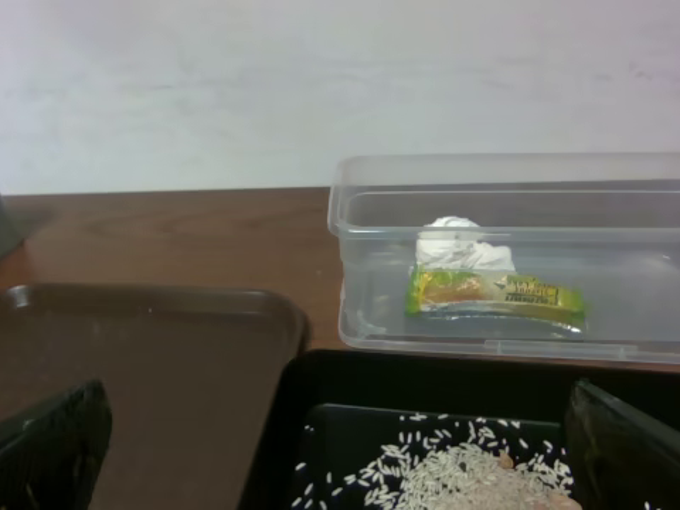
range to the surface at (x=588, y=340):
341 mm
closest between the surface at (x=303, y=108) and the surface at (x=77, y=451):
the surface at (x=77, y=451)
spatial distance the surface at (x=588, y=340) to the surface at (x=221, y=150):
469 mm
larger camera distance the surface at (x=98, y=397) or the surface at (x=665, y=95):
the surface at (x=665, y=95)
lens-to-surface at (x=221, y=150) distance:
597 mm
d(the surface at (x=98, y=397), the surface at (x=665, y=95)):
661 mm
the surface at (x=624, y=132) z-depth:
567 mm
